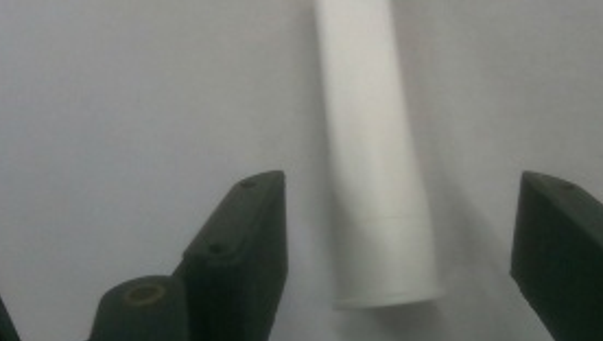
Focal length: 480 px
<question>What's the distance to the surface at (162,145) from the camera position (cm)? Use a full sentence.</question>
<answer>The depth of the surface at (162,145) is 14.2 cm.</answer>
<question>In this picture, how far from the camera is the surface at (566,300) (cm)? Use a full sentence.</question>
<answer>Looking through the camera, the surface at (566,300) is about 7.4 cm away.</answer>
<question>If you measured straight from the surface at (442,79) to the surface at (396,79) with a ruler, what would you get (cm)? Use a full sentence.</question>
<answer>The straight-line distance between the surface at (442,79) and the surface at (396,79) is 2.5 cm.</answer>
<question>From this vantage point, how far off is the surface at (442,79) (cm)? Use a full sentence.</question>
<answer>Measured from the camera, the surface at (442,79) is 13.1 cm away.</answer>
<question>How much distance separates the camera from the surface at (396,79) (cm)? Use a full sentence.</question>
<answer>The depth at the surface at (396,79) is 11.3 cm.</answer>
